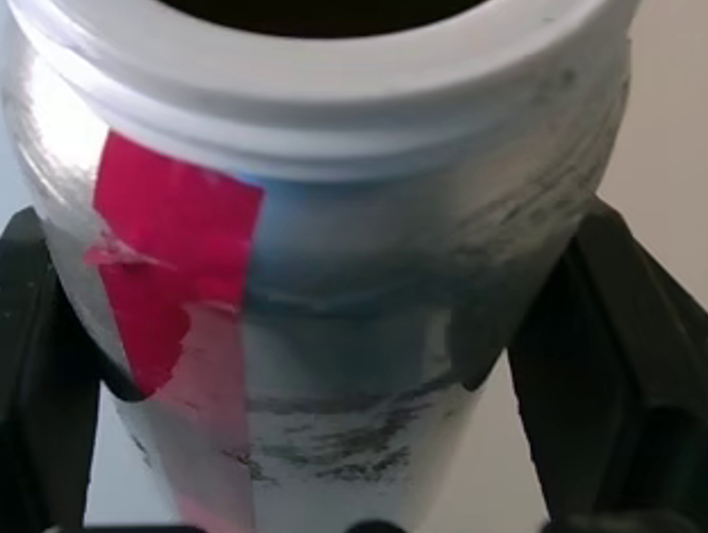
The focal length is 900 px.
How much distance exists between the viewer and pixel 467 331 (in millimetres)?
81

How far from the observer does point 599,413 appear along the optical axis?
0.089 meters

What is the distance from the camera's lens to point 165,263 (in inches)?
2.57

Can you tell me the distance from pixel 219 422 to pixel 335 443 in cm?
1.2

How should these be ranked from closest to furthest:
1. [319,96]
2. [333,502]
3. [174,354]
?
[319,96] < [174,354] < [333,502]

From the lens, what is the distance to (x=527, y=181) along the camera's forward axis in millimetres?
68

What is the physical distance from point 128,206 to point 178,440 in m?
0.041

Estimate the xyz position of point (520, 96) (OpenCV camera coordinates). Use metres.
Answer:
(0.011, -0.011, 0.061)

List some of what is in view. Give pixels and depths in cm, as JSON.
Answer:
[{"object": "uncapped bottle", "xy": [315, 71], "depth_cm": 5.6}]

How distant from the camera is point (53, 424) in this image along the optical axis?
0.285 ft

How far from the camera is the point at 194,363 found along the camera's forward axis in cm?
7.8

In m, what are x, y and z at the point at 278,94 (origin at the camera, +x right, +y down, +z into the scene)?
(-0.005, -0.011, 0.055)

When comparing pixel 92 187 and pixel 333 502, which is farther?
pixel 333 502

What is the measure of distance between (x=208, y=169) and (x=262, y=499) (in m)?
0.057

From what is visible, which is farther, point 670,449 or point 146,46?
point 670,449

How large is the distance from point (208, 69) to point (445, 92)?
0.049 ft

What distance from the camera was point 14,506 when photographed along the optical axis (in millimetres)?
83

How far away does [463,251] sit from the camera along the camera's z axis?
0.069m
